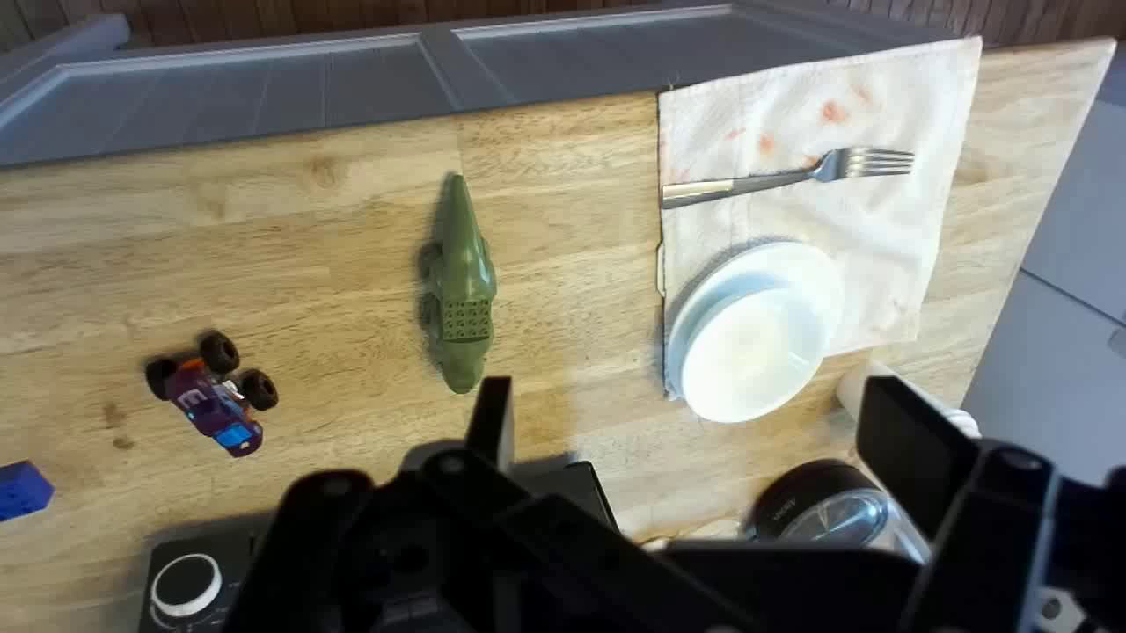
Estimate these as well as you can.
depth at the green reptile toy (m) = 0.418
the green reptile toy width across (m) = 0.046
the toy car depth from viewpoint (m) = 0.433
the green reptile toy real-world length (m) = 0.155
real distance the toy car at pixel [210, 399] to the green reptile toy at pixel [467, 290] (m) = 0.189
